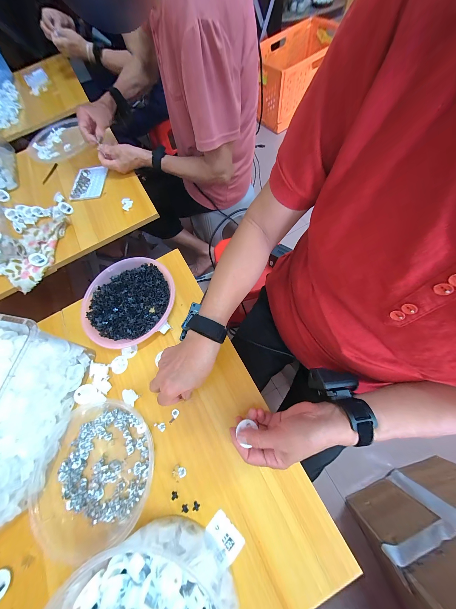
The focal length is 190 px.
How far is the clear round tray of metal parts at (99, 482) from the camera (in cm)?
30.6
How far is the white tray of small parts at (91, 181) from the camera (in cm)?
59.1
